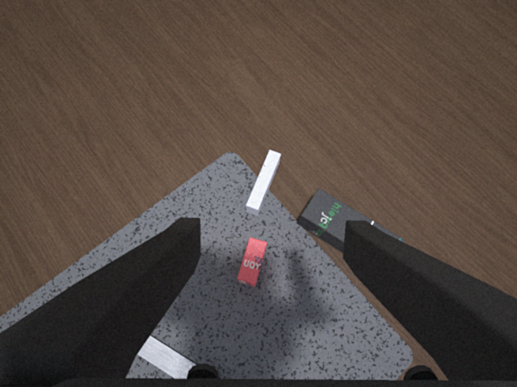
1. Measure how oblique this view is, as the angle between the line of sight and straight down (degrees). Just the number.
19
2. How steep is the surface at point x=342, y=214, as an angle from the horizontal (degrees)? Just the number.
0
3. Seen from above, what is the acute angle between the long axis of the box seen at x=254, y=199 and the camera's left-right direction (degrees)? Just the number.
69
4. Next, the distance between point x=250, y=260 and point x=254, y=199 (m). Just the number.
0.070
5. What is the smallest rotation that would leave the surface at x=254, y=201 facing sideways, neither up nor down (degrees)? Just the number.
90
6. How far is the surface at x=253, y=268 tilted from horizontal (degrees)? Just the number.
0
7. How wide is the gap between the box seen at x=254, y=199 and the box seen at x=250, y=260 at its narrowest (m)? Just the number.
0.034
